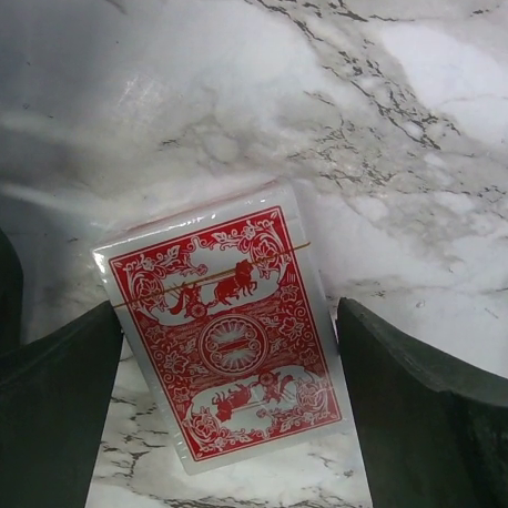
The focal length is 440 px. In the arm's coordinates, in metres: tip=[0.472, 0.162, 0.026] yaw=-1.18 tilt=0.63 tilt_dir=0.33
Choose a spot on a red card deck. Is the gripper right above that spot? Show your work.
Red card deck: pixel (215, 292)
Spot straight below the gripper: (230, 310)
Offset right in the picture ≈ -0.005 m
Offset up in the picture ≈ 0.012 m
Picture right, in the arm's axes = (cos(yaw), sin(yaw)) = (cos(-1.18), sin(-1.18)) = (0.381, -0.925)
Picture up, in the arm's axes = (-sin(yaw), cos(yaw)) = (0.925, 0.381)
Move = offset right × picture right + offset up × picture up = -0.005 × (0.381, -0.925) + 0.012 × (0.925, 0.381) = (0.009, 0.009) m
Goal = tip + move = (0.472, 0.162) + (0.009, 0.009) = (0.481, 0.171) m
Distance to move = √(0.009² + 0.009²) = 0.013 m
Lined up (within 0.02 m)? 0.013 < 0.02, so yes
